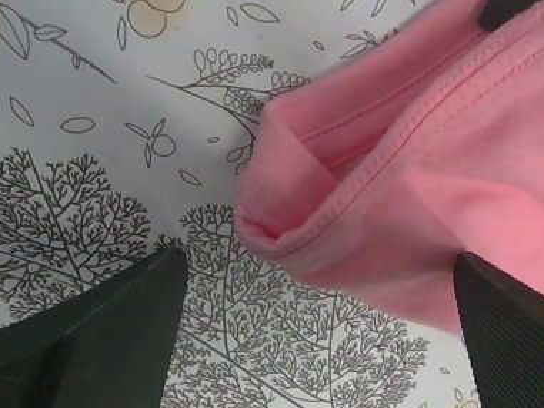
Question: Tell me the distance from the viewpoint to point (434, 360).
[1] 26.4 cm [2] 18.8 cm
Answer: 2

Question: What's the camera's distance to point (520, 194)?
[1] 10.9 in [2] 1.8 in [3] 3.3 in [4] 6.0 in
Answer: 4

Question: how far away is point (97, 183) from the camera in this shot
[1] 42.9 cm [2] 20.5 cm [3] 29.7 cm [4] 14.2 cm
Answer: 4

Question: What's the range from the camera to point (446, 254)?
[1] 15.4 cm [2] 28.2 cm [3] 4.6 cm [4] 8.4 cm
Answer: 1

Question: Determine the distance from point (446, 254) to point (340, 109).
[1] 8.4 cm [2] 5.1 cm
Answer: 2

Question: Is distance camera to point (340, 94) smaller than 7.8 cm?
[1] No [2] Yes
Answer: 1

